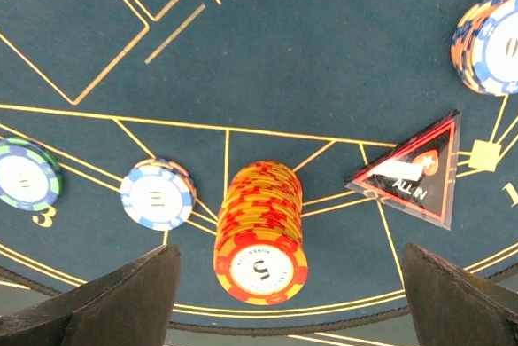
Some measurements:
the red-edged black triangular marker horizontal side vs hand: Right.
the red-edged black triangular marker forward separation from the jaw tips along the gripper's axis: 74 mm.
